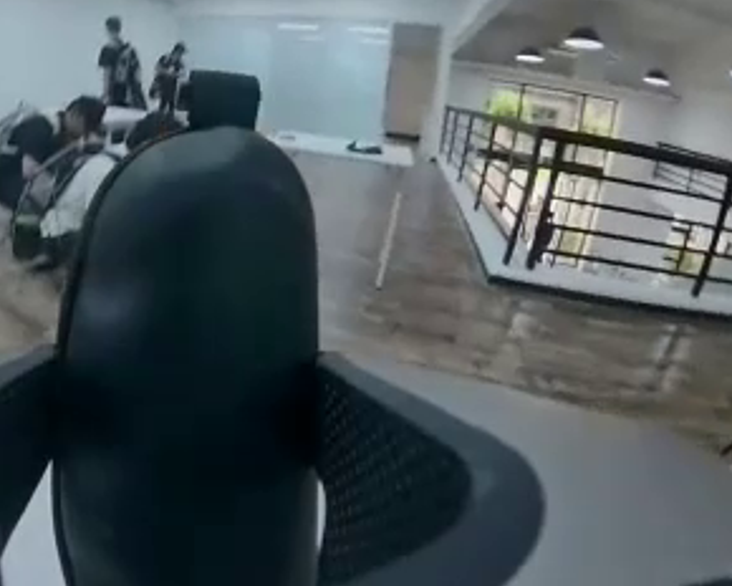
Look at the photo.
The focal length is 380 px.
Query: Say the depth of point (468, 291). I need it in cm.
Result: Its depth is about 224.1 centimeters.
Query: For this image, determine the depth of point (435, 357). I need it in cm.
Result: 173.0 centimeters.
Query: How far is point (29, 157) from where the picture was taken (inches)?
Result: Close to 48.1 inches.
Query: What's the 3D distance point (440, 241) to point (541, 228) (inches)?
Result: roughly 27.5 inches
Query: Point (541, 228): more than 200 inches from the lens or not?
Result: no
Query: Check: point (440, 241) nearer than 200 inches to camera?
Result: yes
